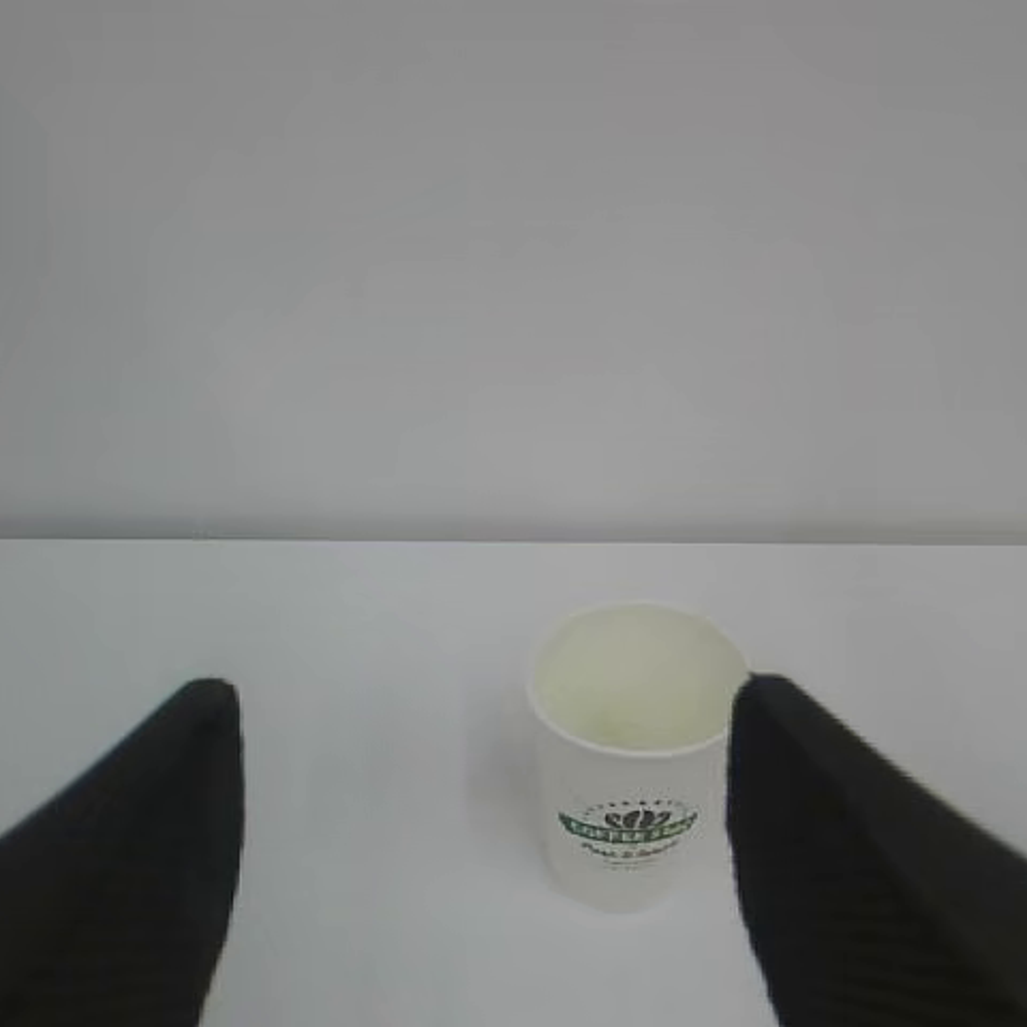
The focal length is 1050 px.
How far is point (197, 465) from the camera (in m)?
0.66
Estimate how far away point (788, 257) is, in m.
0.58
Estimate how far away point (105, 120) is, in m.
0.53
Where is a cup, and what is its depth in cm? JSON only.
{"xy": [634, 683], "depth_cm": 46.1}
